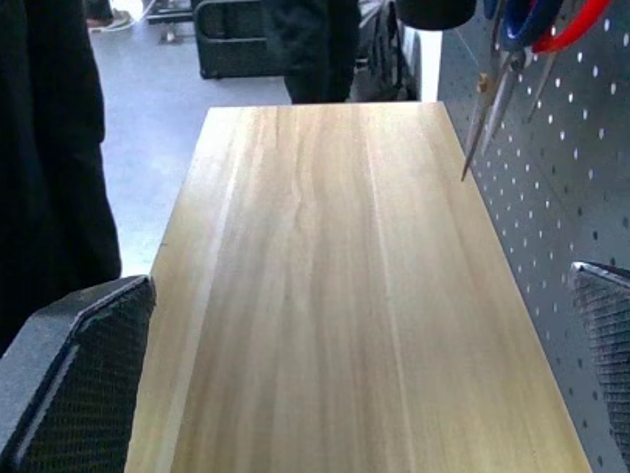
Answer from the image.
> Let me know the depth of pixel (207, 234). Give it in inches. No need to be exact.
Roughly 21 inches
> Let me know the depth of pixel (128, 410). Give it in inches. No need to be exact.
Roughly 4 inches
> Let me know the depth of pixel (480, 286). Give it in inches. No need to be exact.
Roughly 19 inches
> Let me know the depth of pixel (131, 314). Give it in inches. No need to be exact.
Roughly 4 inches
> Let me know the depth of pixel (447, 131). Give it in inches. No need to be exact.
Roughly 28 inches
